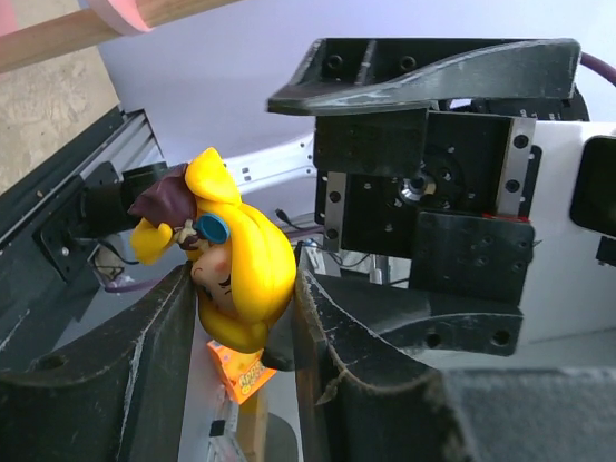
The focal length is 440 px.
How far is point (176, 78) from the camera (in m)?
0.76
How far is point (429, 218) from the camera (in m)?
0.20
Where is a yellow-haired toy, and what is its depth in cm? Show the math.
Location: (243, 272)
Edge pixels: (158, 181), (273, 323)
Size in the image = sqrt((273 - 158)**2 + (323 - 181)**2) = 183 px
Actual size ~ 5.4 cm
Distance = focal length * actual size / size in the image = 440 * 5.4 / 183 = 13.0 cm
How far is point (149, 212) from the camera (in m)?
0.13
